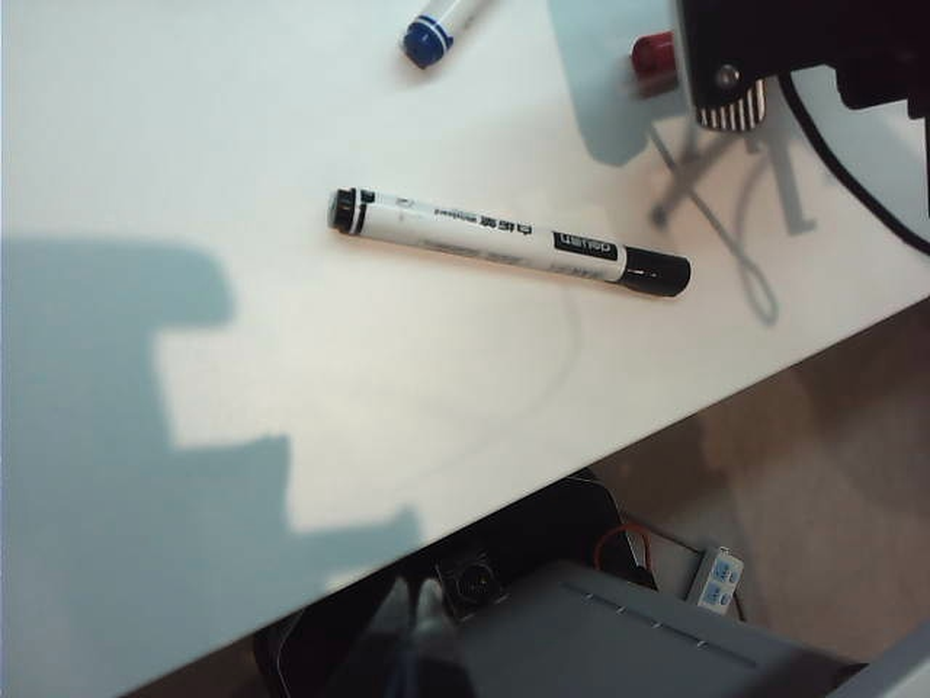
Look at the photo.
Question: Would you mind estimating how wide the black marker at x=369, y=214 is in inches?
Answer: It's about 0.6 inches across.

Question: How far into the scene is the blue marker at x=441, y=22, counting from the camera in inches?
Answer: Roughly 9.2 inches from the viewpoint.

